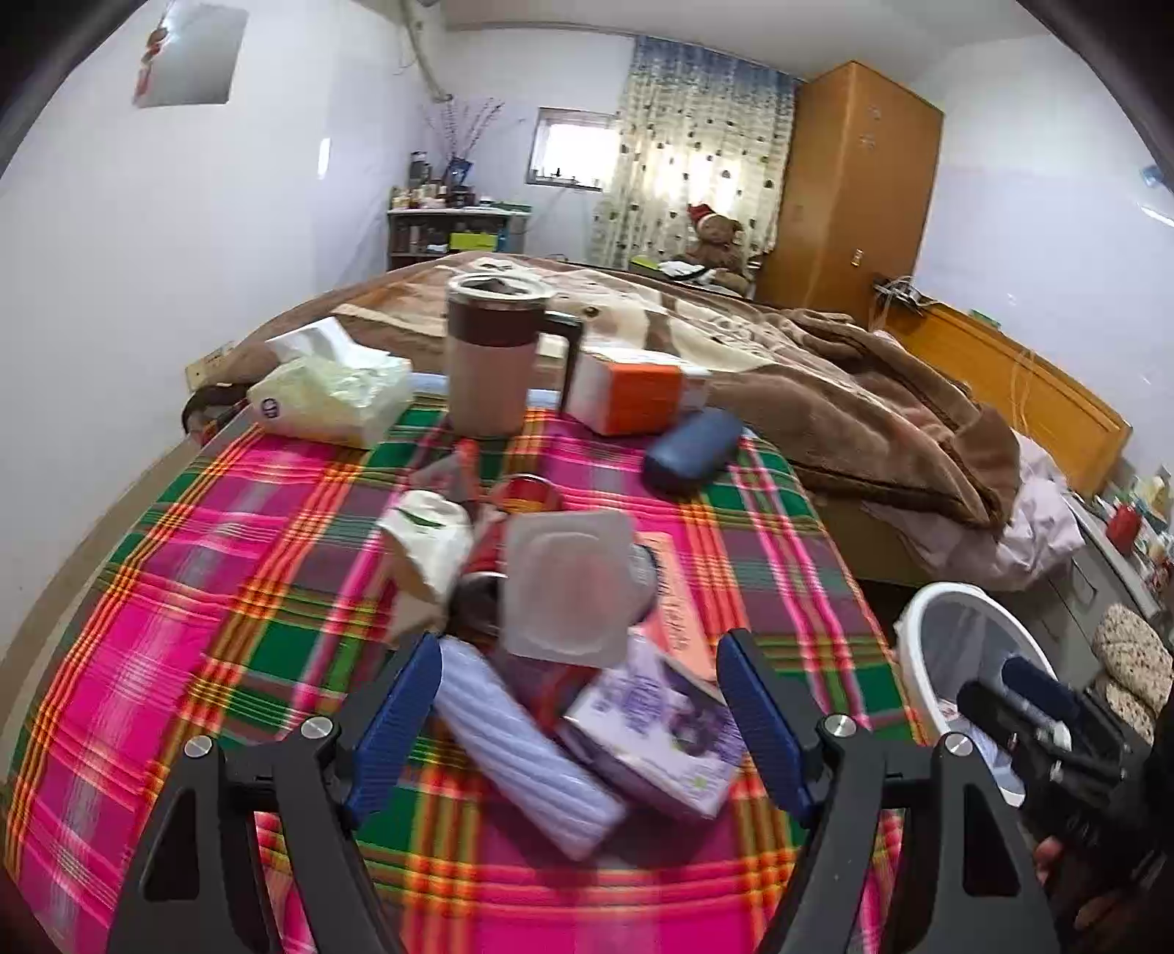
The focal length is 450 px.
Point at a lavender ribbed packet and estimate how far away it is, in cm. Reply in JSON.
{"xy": [514, 742], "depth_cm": 16.1}
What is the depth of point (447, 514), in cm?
25.3
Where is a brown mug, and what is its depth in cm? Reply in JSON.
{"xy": [492, 353], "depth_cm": 33.8}
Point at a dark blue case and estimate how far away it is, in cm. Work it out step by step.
Pixel: (694, 448)
Edge pixels: (671, 430), (715, 478)
Span in the image = √((715 - 671)² + (478 - 430)²) = 65 px
Actual span ≈ 5.9 cm
Depth = focal length · actual span / span in the image = 450 · 5.9 / 65 = 40.8 cm
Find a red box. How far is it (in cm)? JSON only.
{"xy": [676, 602], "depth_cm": 25.3}
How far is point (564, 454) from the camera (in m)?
0.39
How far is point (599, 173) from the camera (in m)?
2.11
